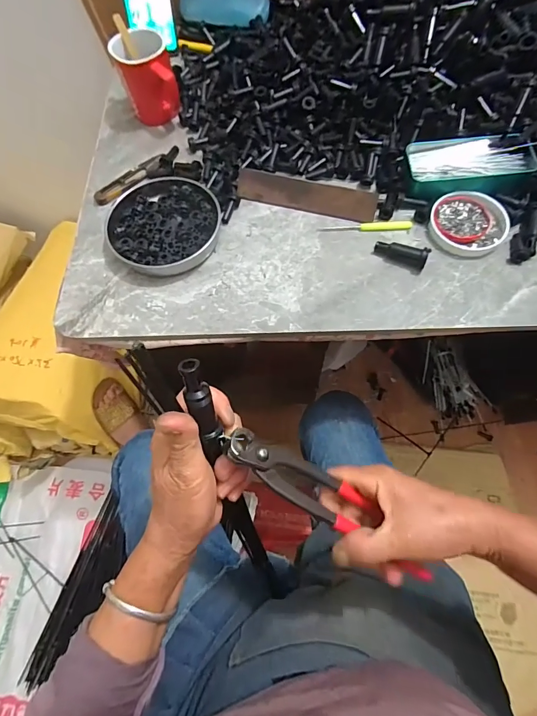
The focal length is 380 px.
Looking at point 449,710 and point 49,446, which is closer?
point 449,710

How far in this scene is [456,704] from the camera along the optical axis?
24.4cm

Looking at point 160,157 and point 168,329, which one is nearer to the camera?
point 168,329

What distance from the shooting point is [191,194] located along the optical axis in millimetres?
492

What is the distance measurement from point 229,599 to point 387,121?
675 millimetres

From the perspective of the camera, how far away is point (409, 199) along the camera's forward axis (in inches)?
18.90

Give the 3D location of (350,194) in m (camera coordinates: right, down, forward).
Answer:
(0.104, -0.209, 0.480)

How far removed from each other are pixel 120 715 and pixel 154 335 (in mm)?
329

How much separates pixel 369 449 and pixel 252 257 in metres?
0.34

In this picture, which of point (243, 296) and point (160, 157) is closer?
point (243, 296)

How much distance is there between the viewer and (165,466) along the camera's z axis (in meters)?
0.26

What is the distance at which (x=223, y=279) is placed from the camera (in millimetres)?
461

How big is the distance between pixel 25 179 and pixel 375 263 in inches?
64.32

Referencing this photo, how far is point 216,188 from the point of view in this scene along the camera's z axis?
511 mm

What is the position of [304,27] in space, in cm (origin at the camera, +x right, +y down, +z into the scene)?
(5.4, -50.0, 56.8)

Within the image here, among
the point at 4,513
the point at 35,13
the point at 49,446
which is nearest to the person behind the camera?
the point at 49,446

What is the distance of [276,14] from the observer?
606mm

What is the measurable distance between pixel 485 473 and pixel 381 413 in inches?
13.16

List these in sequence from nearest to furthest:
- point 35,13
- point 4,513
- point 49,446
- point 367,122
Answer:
point 367,122 → point 49,446 → point 4,513 → point 35,13

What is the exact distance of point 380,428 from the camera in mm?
1178

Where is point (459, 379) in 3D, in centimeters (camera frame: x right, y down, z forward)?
(59.1, 6.5, 116.3)

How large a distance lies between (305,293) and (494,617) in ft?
3.66

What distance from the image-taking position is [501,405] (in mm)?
1204
